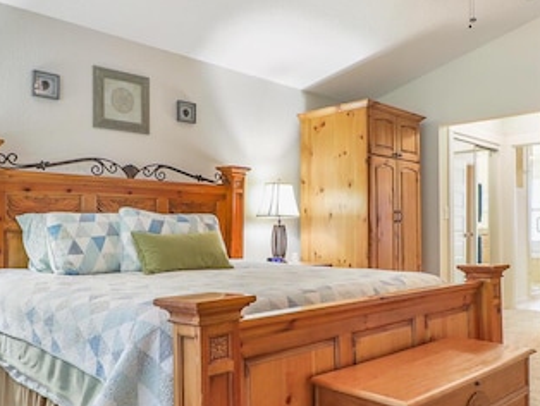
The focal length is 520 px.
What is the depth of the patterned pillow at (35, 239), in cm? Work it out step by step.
Edge pixels: (31, 213), (36, 271)
Physical size ≈ 33.7 cm
Size in the image = sqrt((36 - 31)^2 + (271 - 213)^2) = 58 px
Depth = focal length * physical size / size in the image = 520 * 33.7 / 58 = 302.1 cm
